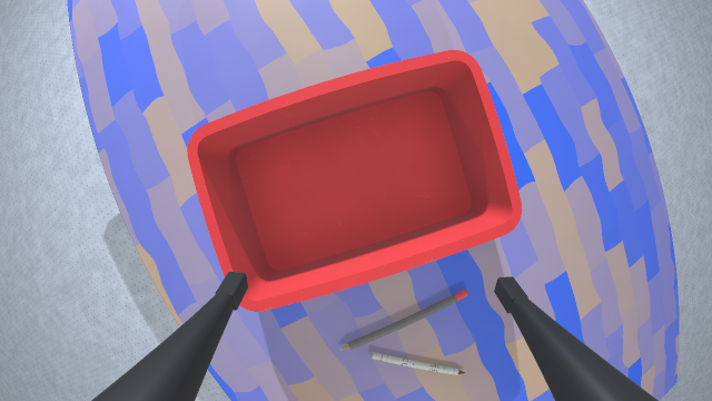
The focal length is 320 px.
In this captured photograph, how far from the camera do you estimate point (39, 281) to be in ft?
3.517

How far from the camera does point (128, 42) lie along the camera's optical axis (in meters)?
0.266

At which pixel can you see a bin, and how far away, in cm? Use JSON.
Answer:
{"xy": [355, 178], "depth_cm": 27.7}

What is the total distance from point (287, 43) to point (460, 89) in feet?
0.529

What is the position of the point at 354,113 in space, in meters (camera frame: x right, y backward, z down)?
(-0.001, -0.274, -0.076)

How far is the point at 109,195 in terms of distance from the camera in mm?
1062

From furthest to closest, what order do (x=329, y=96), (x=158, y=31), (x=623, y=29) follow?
(x=623, y=29), (x=158, y=31), (x=329, y=96)

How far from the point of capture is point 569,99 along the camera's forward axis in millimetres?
280

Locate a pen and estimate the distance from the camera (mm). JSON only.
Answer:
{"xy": [406, 321], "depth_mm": 280}

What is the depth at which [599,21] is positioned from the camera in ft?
3.490

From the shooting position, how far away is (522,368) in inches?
11.59

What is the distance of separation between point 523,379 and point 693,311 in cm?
221.9

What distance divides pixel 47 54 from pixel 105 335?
4.802 ft

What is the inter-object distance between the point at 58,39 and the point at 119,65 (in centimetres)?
161.9

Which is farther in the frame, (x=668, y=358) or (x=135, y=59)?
(x=668, y=358)

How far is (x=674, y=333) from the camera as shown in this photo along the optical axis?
30.2cm

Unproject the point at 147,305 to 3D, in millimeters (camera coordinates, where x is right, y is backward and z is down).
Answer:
(-856, -1089, 431)

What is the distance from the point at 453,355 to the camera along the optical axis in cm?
29.1
